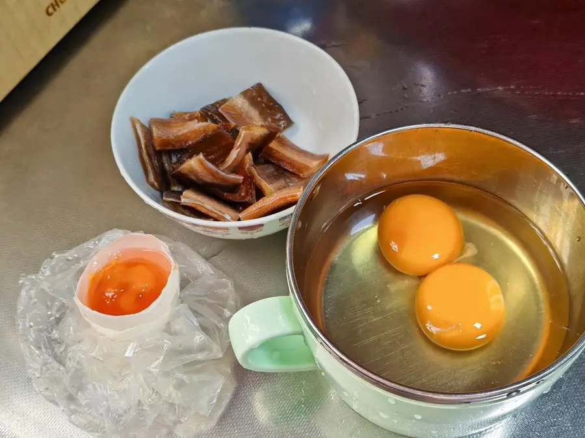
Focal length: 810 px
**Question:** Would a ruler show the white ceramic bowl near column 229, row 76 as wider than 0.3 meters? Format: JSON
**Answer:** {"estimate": false}

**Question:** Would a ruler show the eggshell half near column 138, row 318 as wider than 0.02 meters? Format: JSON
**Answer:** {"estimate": true}

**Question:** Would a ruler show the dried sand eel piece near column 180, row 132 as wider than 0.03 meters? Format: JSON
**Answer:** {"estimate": false}

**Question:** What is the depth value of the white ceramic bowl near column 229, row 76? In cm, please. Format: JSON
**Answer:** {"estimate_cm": 42.4}

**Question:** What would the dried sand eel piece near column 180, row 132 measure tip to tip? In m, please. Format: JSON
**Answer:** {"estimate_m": 0.035}

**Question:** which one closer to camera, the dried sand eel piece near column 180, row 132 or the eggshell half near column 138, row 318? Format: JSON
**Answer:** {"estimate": "eggshell half"}

